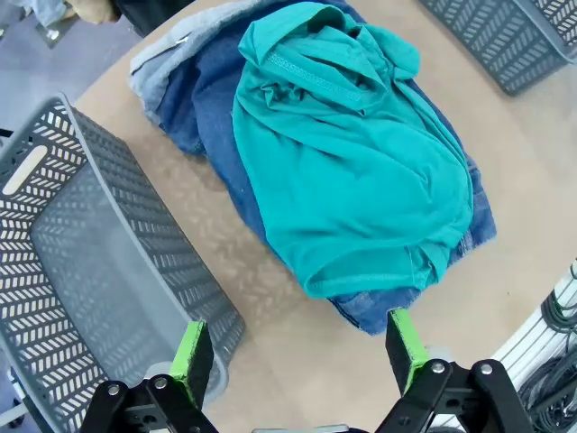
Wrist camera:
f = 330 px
From the camera's viewpoint, the closer of the surface at (434, 267) and the surface at (376, 360) is the surface at (434, 267).
The surface at (481, 343) lies at roughly 315 mm from the camera.
The depth of the surface at (23, 261) is 322 mm.
The surface at (376, 360) and the surface at (23, 261) are 451 mm apart.
The distance from the camera to the surface at (440, 56) is 339 mm.
